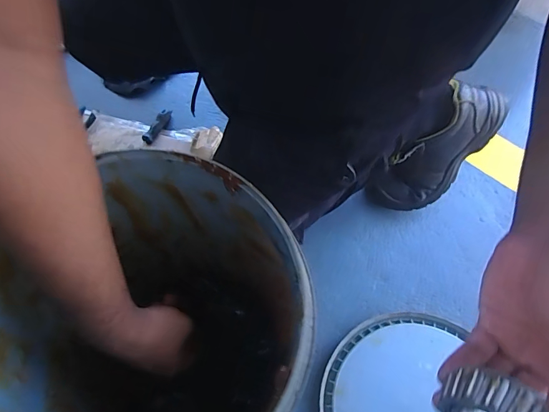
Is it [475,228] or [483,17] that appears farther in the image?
[475,228]

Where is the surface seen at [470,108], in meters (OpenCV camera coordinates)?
(0.309, -0.150, 0.631)

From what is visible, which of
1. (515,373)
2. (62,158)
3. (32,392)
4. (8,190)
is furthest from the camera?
(32,392)

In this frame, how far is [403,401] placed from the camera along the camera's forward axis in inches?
23.19

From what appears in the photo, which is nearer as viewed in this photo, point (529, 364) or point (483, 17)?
point (529, 364)

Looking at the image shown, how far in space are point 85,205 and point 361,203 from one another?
59.8 cm

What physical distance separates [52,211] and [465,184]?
770mm

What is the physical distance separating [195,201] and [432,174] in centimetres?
46.0

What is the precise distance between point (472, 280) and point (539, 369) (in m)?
0.485

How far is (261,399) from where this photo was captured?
0.530 meters

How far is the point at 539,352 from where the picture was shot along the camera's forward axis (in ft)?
0.831

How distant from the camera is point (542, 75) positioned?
1.035ft

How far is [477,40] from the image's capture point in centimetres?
40.9

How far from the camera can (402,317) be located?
25.70 inches

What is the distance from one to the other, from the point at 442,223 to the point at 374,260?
0.527 feet

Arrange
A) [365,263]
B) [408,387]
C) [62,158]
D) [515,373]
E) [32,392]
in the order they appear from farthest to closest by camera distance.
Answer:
[365,263] → [408,387] → [32,392] → [515,373] → [62,158]

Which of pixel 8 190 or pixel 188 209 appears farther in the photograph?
pixel 188 209

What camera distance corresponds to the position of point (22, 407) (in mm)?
338

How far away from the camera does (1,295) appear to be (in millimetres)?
348

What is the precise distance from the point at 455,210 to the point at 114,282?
68.4cm

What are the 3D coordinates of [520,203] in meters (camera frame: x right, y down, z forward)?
(0.176, 0.000, 0.282)

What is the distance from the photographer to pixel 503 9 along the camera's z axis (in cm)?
39.1

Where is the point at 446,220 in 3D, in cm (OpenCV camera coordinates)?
(33.9, 3.3, 76.4)
